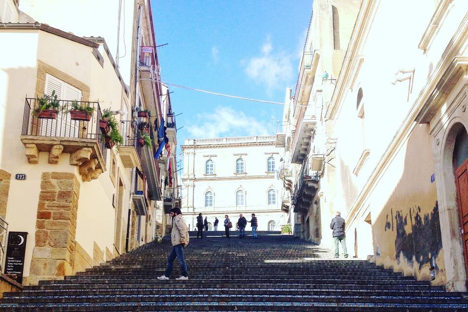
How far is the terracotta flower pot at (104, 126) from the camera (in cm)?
1536.7
